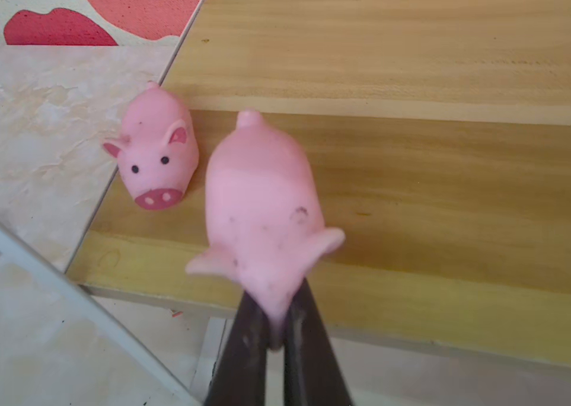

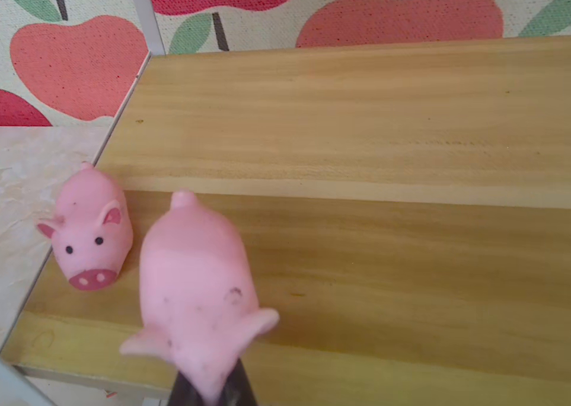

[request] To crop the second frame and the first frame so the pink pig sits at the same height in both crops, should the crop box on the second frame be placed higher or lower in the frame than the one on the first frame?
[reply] lower
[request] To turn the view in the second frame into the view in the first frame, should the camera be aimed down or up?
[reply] down
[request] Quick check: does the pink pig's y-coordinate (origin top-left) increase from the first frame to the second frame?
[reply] yes
